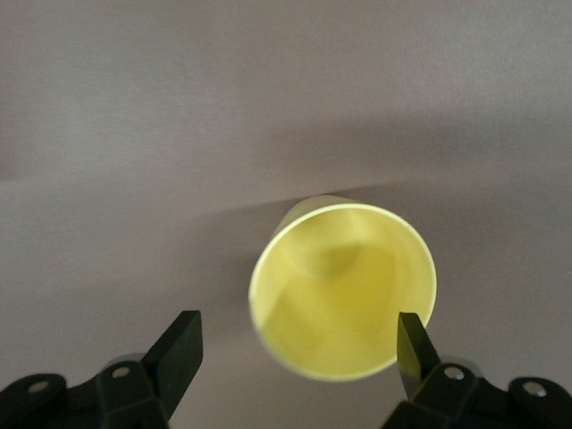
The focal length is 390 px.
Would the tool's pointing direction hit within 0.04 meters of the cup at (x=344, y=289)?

yes

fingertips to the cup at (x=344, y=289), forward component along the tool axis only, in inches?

2.3 inches or so.

